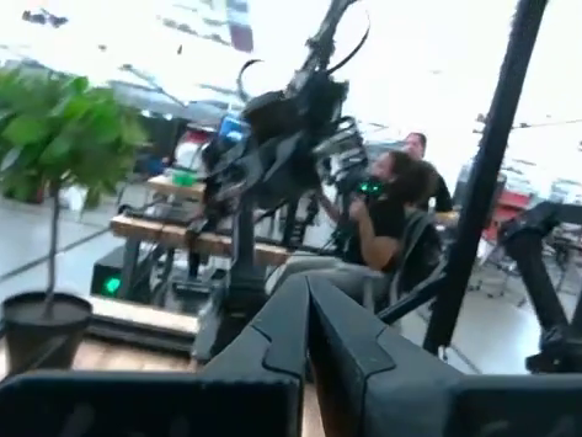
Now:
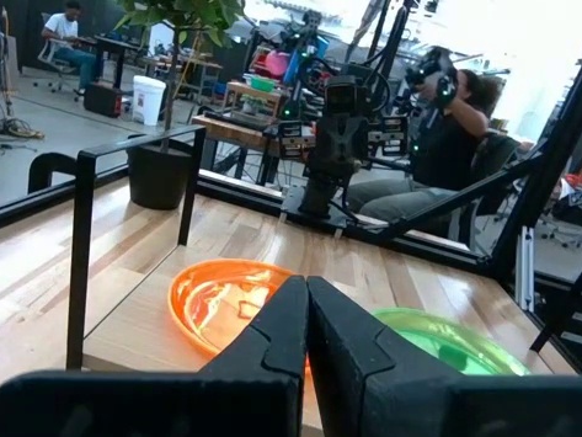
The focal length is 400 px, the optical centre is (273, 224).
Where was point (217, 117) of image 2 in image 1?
[138, 216]
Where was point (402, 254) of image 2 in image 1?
hidden
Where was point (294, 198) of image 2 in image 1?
[208, 333]
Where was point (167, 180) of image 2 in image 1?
[51, 351]
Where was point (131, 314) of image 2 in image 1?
out of view
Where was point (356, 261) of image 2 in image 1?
hidden
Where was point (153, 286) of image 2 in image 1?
out of view
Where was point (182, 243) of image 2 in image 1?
out of view
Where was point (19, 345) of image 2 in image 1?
out of view
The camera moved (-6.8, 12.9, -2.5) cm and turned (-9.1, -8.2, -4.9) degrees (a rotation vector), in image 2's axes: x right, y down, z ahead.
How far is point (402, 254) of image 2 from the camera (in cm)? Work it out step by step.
Same point in image 1: hidden, so can't triangulate
Depth by eye ≈ 76.0 cm
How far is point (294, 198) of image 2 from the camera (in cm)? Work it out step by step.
Same point in image 1: (208, 333)
Lens distortion: small
Without the rotation = (208, 333) rotated by (9.1, 8.2, 4.9) degrees = (261, 263)
Parallax in y = 263 - 198 = 65 px
Pixels from centre = 263 - 224 = 39 px
Depth = (focal length * move down - pixels from centre * move ahead) / parallax = (400 * 12.9 - 39 * (-2.5)) / 65 = (5160 - (-97.5)) / 65 = 5257.5 / 65 = 80.9 cm
